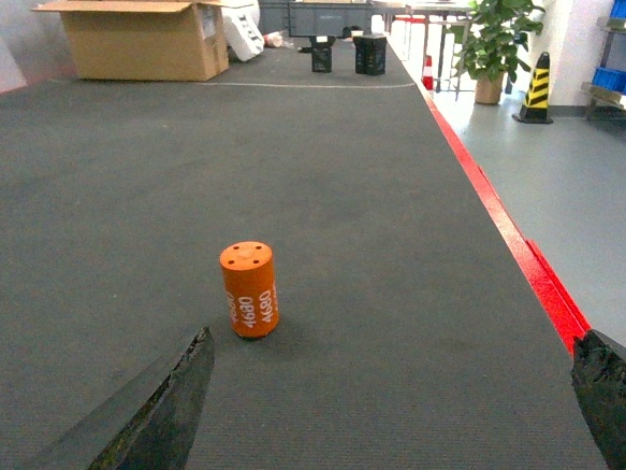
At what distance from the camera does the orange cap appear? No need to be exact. about 36 centimeters
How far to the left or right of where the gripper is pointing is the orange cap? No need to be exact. 10 centimeters to the left
